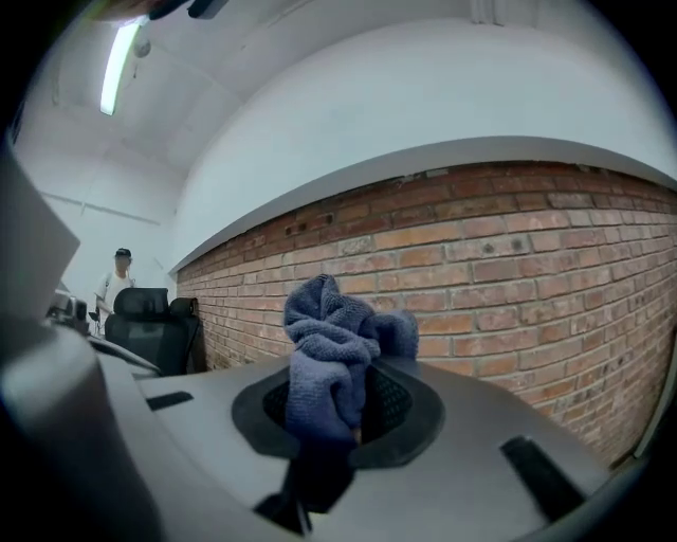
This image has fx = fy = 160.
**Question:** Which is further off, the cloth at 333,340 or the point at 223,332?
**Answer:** point at 223,332

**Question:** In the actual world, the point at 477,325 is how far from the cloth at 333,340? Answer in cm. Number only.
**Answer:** 41.7

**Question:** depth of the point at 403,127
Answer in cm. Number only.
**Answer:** 30.8

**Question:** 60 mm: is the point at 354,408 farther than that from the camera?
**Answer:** Yes

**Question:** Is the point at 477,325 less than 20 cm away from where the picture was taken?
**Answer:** No

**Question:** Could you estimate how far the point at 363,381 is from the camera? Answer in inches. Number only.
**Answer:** 3.1

